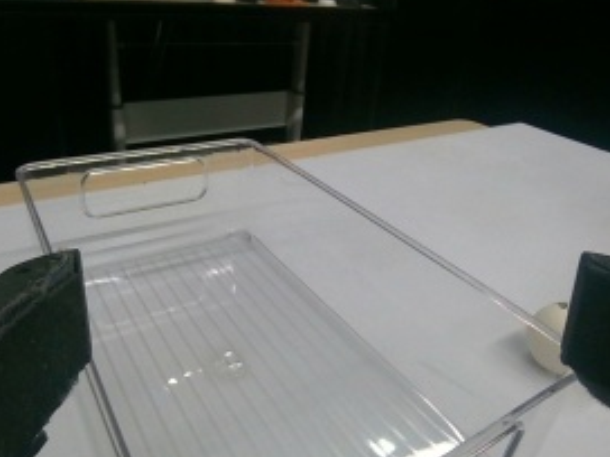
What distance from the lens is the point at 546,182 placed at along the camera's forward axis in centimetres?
56.9

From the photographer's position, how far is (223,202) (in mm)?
427

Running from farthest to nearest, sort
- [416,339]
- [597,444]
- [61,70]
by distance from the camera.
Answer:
[61,70] → [416,339] → [597,444]

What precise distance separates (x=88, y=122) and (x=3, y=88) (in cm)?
30.7

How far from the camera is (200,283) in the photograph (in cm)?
33.6

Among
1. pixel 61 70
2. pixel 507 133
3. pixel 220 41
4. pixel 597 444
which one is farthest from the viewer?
pixel 220 41

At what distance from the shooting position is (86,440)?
22.1cm

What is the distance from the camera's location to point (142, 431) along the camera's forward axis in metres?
0.228

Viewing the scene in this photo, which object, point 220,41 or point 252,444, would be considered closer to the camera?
point 252,444

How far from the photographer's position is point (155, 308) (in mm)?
308

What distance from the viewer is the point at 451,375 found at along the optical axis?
11.21 inches

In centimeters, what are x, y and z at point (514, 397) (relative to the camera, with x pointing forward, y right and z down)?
(27.5, 11.7, 9.5)

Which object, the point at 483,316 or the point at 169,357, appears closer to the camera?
the point at 169,357

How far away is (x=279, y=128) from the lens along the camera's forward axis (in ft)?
7.229

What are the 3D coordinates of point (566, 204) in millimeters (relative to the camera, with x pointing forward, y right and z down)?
(520, 273, -24)

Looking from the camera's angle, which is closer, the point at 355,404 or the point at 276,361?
the point at 355,404

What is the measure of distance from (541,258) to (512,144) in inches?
12.11

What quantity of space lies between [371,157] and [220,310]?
33.2cm

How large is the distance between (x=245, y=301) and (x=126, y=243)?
115 millimetres

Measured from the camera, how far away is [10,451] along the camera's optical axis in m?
0.062

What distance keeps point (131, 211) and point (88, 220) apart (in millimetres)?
36

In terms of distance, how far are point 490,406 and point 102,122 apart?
1.585 meters

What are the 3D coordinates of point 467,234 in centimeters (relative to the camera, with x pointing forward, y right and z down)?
(44.0, 14.4, 0.5)
